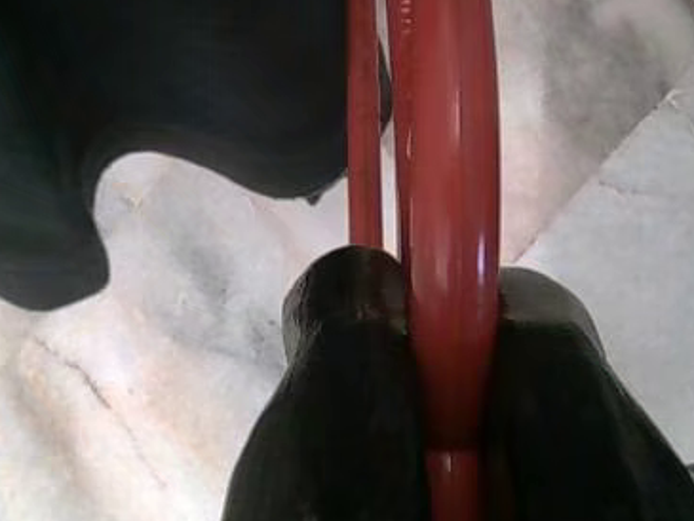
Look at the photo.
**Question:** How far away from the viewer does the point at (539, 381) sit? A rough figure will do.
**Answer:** Maybe 0.07 meters.

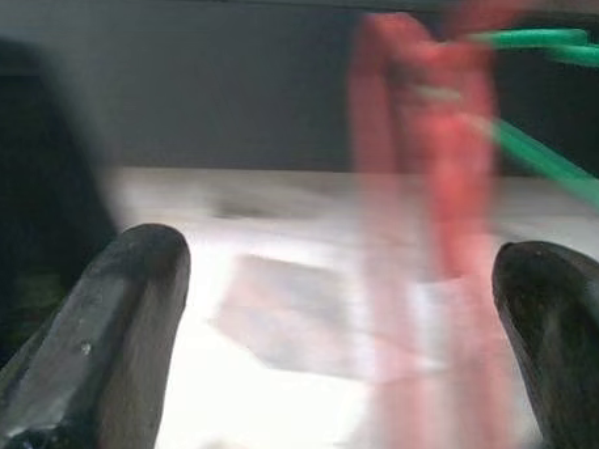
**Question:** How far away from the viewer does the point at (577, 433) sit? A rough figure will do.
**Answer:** Maybe 0.07 meters.

